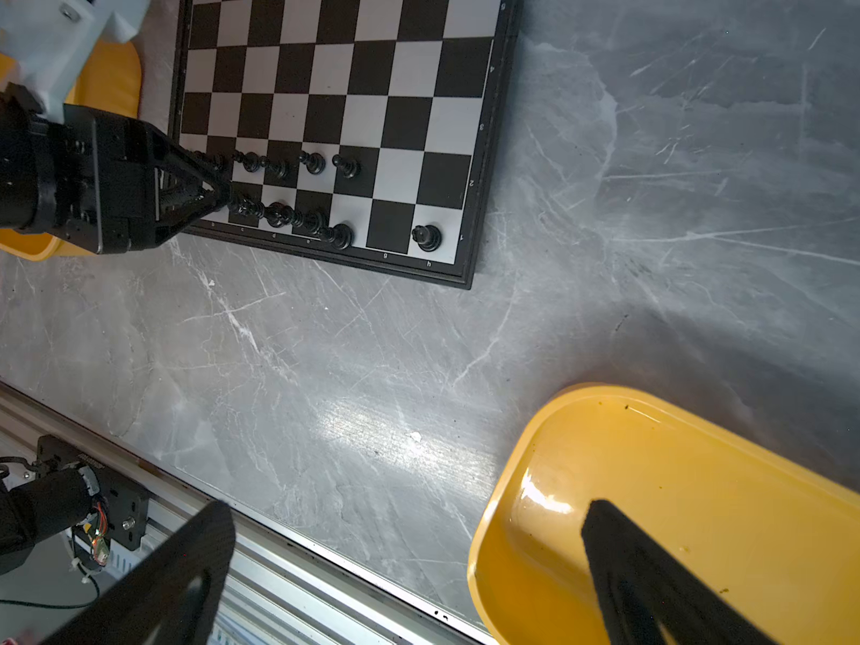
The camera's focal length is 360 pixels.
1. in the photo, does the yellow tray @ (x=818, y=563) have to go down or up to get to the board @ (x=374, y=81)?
up
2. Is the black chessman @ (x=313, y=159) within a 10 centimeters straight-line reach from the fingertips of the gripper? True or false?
false
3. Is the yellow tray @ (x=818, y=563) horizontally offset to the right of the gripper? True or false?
true
